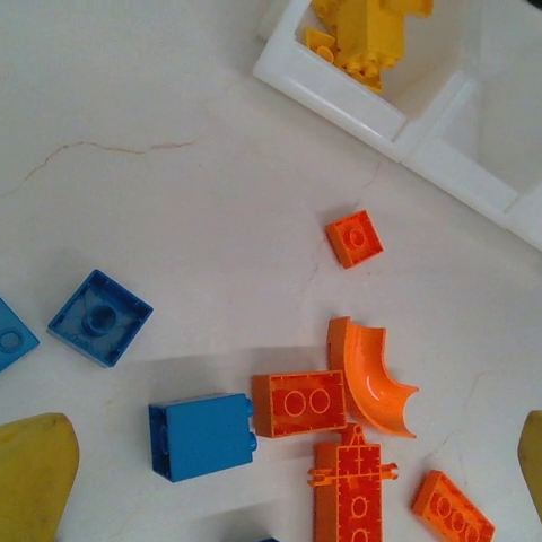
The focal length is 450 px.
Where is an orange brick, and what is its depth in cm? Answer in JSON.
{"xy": [300, 403], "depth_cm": 23.7}
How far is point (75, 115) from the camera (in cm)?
22.9
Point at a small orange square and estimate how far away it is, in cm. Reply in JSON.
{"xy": [355, 238], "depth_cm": 30.0}
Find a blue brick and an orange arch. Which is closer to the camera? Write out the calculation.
Blue brick: at (202, 436), depth: about 19.6 cm
Orange arch: at (373, 378), depth: about 27.5 cm
Compare the depths: 19.6 < 27.5
Answer: blue brick
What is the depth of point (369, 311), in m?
0.302
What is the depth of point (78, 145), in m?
0.226
